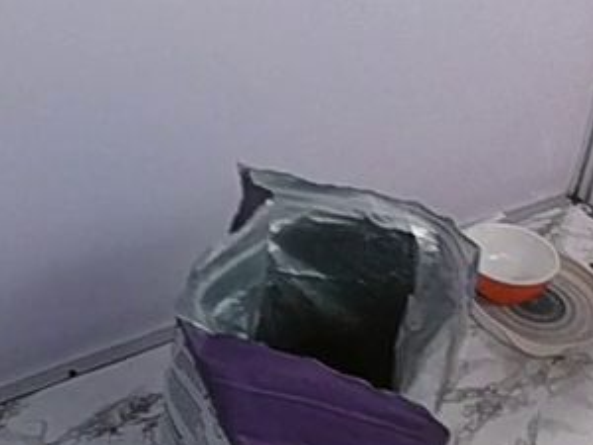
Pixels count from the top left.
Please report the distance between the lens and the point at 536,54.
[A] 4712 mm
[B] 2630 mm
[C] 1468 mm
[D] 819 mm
[D] 819 mm
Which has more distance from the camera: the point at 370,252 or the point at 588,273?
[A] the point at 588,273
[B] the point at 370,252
[A] the point at 588,273
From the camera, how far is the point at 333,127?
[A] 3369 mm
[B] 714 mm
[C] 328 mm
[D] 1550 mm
[B] 714 mm
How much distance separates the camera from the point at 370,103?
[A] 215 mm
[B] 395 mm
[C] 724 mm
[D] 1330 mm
[C] 724 mm
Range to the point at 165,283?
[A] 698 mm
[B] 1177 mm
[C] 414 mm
[A] 698 mm
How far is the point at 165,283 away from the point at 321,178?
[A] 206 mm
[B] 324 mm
[A] 206 mm
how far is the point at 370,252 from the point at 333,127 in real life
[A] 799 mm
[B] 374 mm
[B] 374 mm
